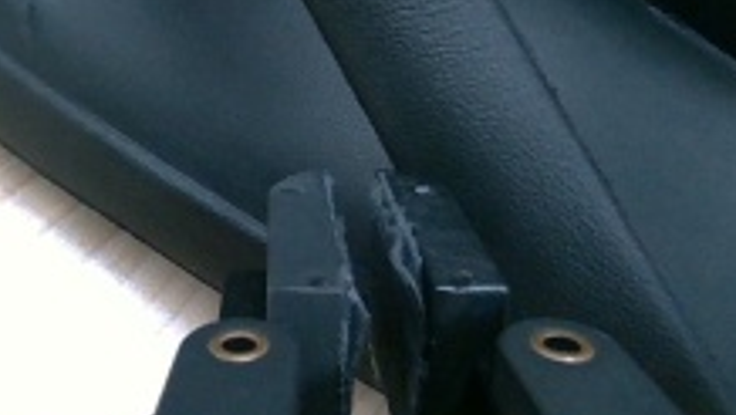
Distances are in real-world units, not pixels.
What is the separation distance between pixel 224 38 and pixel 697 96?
0.114m

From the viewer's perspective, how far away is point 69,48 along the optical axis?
0.120 m

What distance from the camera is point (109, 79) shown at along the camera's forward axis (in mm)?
120

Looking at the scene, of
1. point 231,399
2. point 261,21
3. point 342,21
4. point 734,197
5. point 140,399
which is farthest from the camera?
point 734,197

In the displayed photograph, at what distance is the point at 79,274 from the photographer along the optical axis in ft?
0.411

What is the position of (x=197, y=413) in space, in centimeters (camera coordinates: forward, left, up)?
(6.2, 1.5, -1.8)

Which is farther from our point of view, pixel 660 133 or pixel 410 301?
pixel 660 133

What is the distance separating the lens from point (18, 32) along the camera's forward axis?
11.9 cm

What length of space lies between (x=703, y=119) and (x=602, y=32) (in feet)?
0.101

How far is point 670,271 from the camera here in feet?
0.507

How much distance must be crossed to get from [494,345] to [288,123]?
0.209 ft

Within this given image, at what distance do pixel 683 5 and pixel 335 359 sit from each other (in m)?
0.149

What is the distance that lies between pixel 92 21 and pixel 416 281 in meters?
0.081

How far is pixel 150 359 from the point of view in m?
0.123

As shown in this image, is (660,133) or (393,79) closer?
(393,79)

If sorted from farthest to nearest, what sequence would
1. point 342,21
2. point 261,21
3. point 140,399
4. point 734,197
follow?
point 734,197
point 261,21
point 140,399
point 342,21

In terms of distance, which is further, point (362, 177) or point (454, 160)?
point (362, 177)

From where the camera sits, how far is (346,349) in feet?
0.259

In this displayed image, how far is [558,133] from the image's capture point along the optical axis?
0.097 metres

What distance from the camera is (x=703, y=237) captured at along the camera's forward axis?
16.4cm

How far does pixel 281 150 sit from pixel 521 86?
0.144 ft

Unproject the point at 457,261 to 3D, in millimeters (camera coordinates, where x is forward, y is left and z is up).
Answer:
(82, -9, -6)

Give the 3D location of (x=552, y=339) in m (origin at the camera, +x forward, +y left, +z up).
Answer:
(0.077, -0.018, -0.013)
